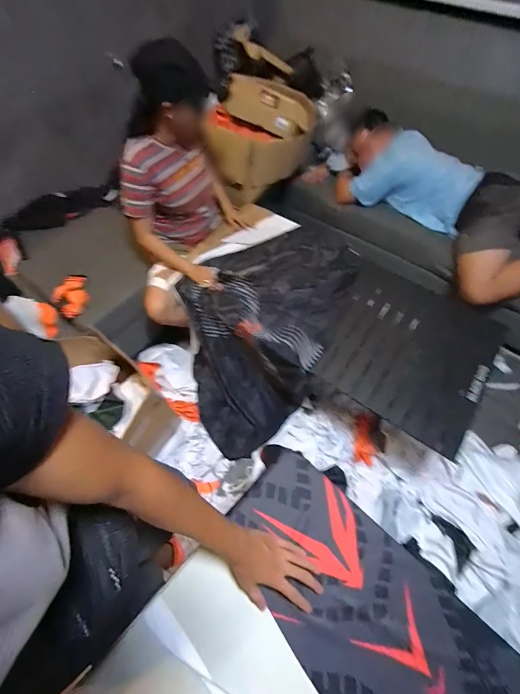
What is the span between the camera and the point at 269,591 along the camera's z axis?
1.674 feet

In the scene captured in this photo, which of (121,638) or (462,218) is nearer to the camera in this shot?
(121,638)

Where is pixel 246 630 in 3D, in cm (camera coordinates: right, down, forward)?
(-2.2, 45.8, 50.7)

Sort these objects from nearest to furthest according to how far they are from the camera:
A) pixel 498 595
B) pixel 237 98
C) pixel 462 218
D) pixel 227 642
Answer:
pixel 227 642 < pixel 498 595 < pixel 237 98 < pixel 462 218

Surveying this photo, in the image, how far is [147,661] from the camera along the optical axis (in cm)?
49.1

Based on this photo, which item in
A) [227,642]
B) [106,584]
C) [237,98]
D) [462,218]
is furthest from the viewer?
[462,218]

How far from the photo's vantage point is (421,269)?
157.2cm

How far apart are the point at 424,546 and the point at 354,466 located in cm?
34.4

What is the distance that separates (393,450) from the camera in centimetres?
125.5

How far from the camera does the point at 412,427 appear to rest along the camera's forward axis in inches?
39.51

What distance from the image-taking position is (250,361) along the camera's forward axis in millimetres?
1316

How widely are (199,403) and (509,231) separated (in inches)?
60.81

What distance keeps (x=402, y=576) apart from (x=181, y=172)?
1.346m

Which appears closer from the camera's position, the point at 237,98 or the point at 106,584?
the point at 106,584

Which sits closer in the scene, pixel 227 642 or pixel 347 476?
pixel 227 642

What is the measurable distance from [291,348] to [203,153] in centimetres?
86.1

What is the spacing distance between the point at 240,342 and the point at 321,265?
1.525ft

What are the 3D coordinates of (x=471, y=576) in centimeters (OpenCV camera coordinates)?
(68.7, 74.2, 101.6)

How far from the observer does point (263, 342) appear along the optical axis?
1.174 meters

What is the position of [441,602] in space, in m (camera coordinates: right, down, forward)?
(0.301, 0.421, 0.518)

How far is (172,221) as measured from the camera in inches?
51.53

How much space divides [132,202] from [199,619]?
1227 millimetres

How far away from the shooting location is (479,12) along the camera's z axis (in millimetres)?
1625
